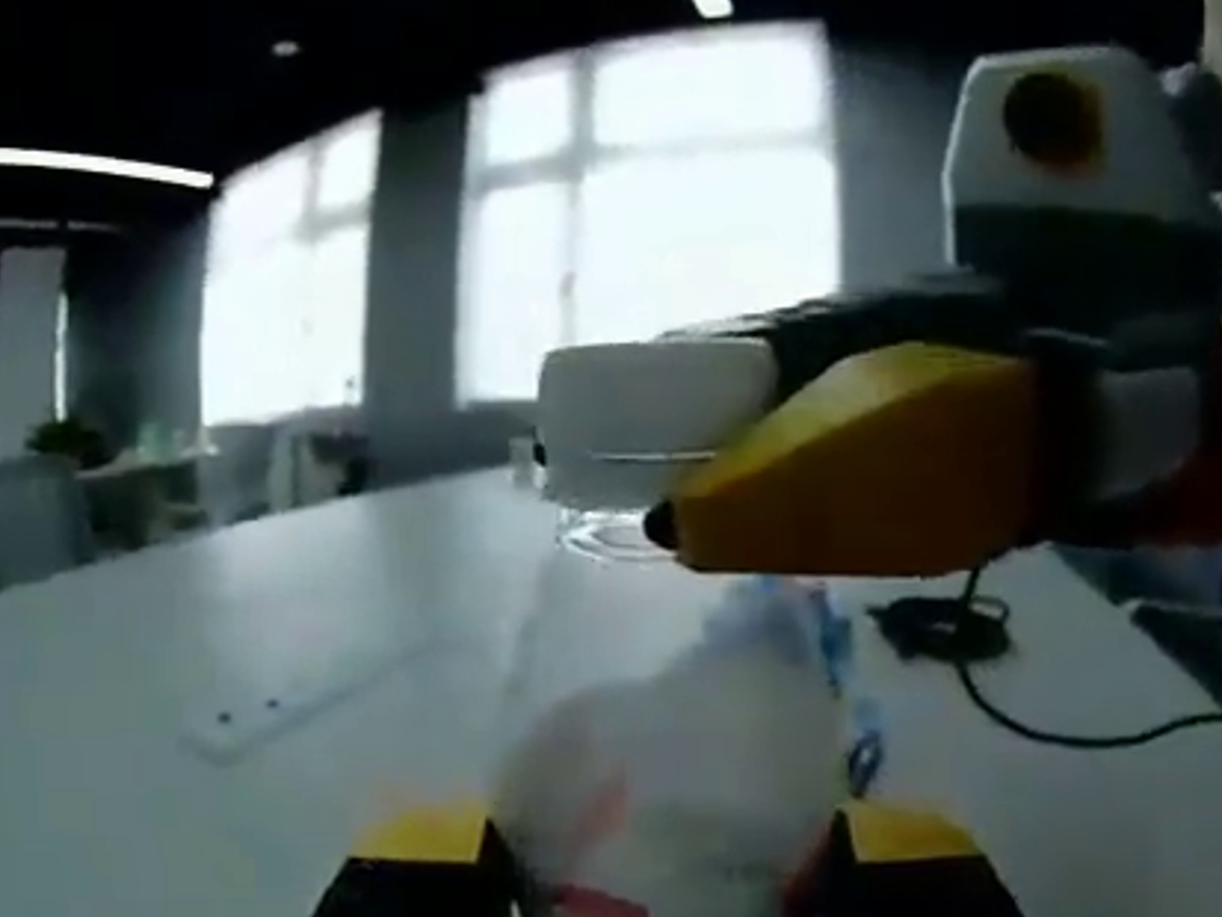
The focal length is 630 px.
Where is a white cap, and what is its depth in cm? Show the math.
Location: (631, 415)
Opposite edges: (539, 434), (763, 411)
Size in pixels = √((763 - 539)² + (434 - 411)²) = 225 px
Actual size ≈ 2.7 cm
Distance = focal length × actual size / size in pixels = 630 × 2.7 / 225 = 7.6 cm
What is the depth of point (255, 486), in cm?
250.7
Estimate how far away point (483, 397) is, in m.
2.86
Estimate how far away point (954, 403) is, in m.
0.06
